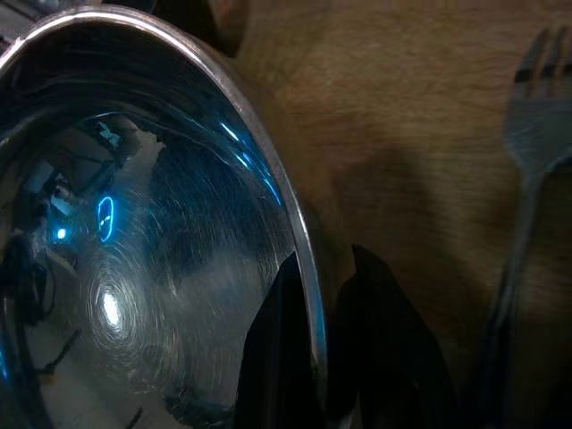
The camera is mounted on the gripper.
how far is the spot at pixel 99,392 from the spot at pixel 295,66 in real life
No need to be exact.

18 centimeters

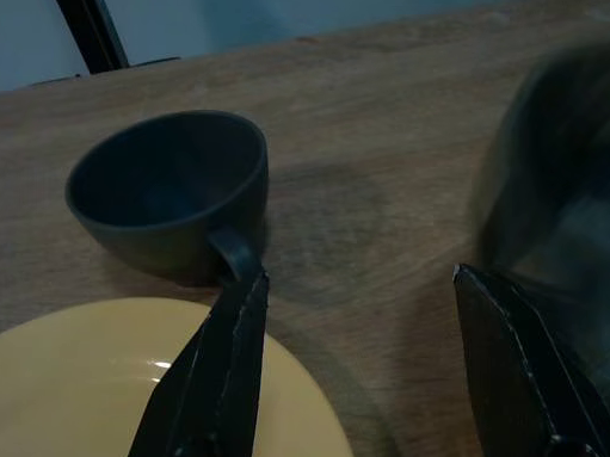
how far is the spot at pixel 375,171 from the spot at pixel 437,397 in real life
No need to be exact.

15 centimeters

